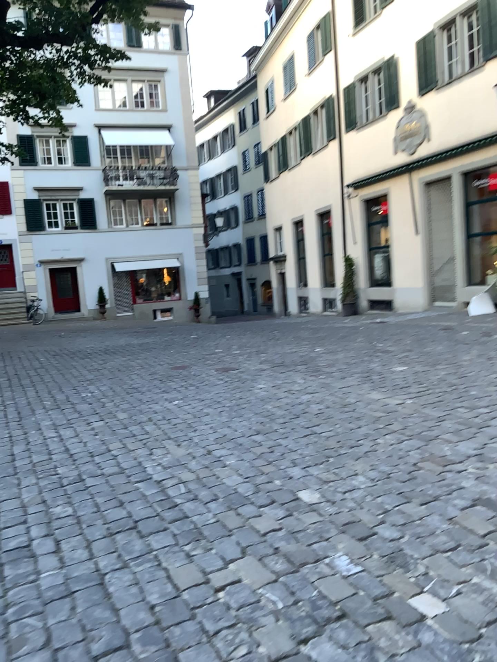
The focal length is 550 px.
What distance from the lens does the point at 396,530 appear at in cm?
261

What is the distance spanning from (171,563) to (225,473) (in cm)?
104

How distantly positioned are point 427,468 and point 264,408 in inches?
74.2

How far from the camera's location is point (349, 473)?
11.0ft

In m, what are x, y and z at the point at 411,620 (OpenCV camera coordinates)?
(0.58, 1.06, 1.96)

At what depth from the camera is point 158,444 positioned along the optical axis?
4.08m

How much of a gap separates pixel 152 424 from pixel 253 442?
1030 mm

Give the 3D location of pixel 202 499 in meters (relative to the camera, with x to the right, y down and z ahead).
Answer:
(-0.25, 0.98, 3.09)

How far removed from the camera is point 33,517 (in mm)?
3002

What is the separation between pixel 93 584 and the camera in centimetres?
232

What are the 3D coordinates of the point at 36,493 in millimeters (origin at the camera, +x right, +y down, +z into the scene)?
(-1266, 1021, 3305)

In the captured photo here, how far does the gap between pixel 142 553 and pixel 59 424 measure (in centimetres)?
246

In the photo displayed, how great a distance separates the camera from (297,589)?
86.1 inches

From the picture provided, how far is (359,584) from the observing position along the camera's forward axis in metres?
2.19

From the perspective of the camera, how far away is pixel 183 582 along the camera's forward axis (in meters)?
2.29

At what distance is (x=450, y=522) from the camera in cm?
264

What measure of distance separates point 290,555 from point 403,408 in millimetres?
2514
